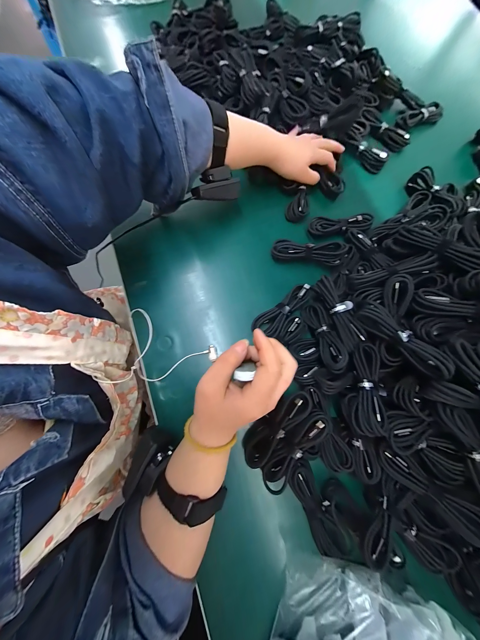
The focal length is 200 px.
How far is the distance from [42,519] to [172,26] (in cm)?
83.1

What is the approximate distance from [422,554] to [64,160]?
56.1 centimetres

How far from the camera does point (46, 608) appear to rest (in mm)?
156

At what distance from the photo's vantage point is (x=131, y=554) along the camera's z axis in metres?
0.198

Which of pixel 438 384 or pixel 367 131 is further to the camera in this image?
pixel 367 131

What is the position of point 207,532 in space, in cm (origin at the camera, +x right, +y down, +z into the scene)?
(-3.6, 23.9, 22.7)

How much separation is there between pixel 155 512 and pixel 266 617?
0.197 metres

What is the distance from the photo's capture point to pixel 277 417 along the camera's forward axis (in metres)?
0.263

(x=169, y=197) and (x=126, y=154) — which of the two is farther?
(x=169, y=197)

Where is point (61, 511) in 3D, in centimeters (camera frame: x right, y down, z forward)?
(-15.9, 17.0, 17.9)

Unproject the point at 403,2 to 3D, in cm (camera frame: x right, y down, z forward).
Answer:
(76.4, -148.5, 94.8)

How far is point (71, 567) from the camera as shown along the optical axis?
0.182 meters

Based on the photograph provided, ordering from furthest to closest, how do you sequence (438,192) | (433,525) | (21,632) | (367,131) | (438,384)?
(367,131), (438,192), (433,525), (438,384), (21,632)

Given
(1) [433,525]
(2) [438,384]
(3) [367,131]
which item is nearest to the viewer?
(2) [438,384]

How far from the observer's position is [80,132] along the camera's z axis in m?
0.179

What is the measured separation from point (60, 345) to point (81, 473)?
0.121m

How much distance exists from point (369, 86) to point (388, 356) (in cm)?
56.3

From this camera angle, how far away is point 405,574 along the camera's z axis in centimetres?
25.2

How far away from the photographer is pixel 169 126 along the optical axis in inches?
8.34

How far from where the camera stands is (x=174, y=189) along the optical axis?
268 mm

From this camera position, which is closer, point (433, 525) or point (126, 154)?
point (126, 154)

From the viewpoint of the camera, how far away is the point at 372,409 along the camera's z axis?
23.5cm

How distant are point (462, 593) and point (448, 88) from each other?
2175mm
